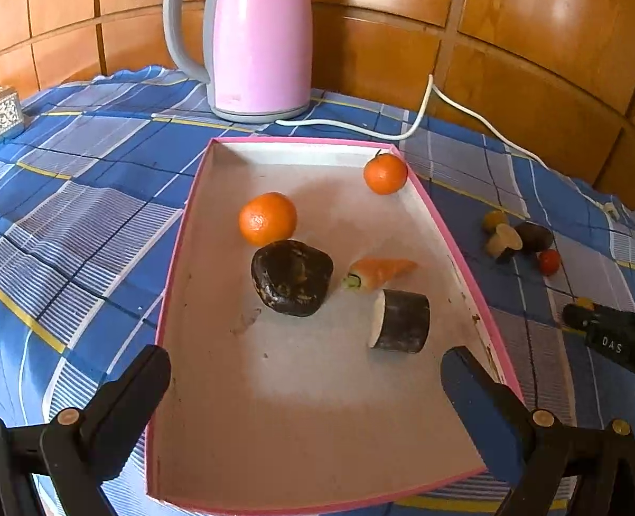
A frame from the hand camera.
I need the actual distance from point column 149, row 293 to point column 525, row 262, not the on-screen one. (in millimeters) Answer in JSON.
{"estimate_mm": 327}
Is it point column 375, row 278 or point column 358, row 16 that's farther from the camera? Answer in JSON.
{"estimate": "point column 358, row 16"}
Where along the depth axis is the pink kettle, counting from the camera? (in millimeters) Answer in JSON.
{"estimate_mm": 303}
Estimate how far from the lens the pink-rimmed white tray at column 180, row 253 is. (in millimeters) Answer in JSON.
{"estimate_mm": 191}
How far does the dark lumpy fruit at column 291, row 278 lie from the point of view of this shot? (in millimeters) Answer in JSON.
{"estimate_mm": 184}
